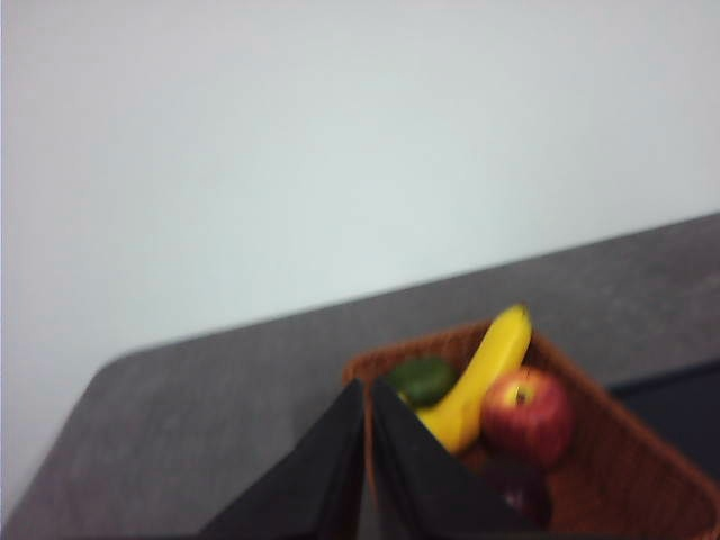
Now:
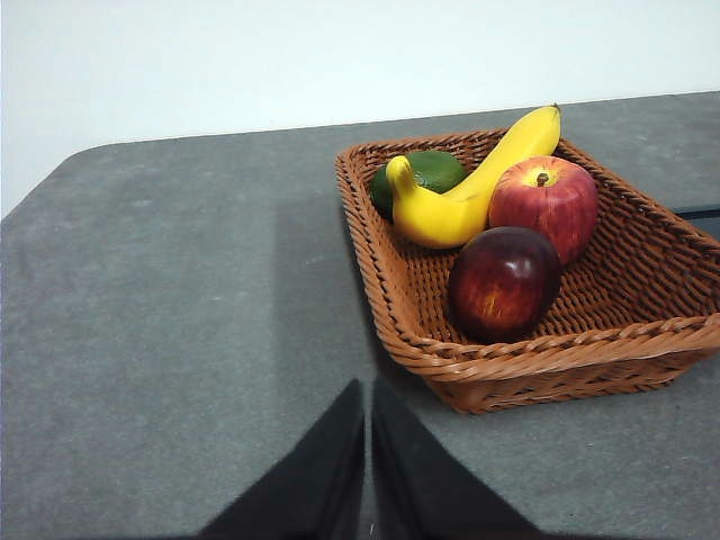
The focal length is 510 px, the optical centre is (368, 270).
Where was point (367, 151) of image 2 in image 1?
[368, 362]
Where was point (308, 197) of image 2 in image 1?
[320, 396]
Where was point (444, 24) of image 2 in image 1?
[418, 210]
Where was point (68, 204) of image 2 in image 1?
[104, 430]
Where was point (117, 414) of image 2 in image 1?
out of view
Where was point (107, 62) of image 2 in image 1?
[130, 284]
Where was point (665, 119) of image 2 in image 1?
[626, 266]
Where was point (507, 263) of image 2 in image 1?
[507, 498]
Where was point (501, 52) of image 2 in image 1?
[471, 224]
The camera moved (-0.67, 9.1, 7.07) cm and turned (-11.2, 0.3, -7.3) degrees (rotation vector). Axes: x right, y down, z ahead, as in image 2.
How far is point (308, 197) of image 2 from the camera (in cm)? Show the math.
In image 1: (320, 396)
Lens distortion: small
Corrected for the turn = (320, 396) rotated by (11.2, -0.3, 7.3) degrees = (310, 287)
Disparity in y = 287 - 197 = 90 px
Pixels from centre = 287 - 270 = 17 px
Depth = (focal length * move down - pixels from centre * move ahead) / disparity = (510 * 9.1 - 17 * 7.07) / 90 = (4641 - 120.19) / 90 = 4520.81 / 90 = 50.2 cm
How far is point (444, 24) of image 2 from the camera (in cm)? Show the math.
In image 1: (418, 210)
Lens distortion: small
Corrected for the turn = (418, 210) rotated by (11.2, -0.3, 7.3) degrees = (431, 113)
Disparity in y = 113 - 24 = 89 px
Pixels from centre = 113 - 270 = -157 px
Depth = (focal length * move down - pixels from centre * move ahead) / disparity = (510 * 9.1 - (-157) * 7.07) / 89 = (4641 - (-1109.99)) / 89 = 5750.99 / 89 = 64.6 cm
